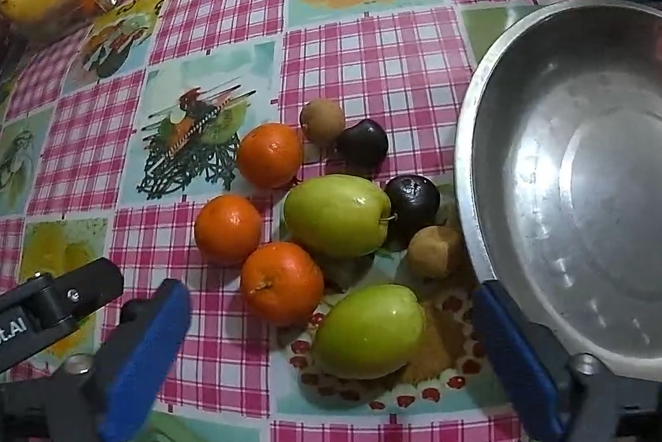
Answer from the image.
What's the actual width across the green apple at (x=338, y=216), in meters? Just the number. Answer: 0.050
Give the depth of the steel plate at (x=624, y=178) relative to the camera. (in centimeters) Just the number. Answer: 17.3
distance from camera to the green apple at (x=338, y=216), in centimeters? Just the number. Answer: 17.1
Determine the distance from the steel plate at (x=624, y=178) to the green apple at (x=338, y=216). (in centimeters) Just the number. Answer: 16.2
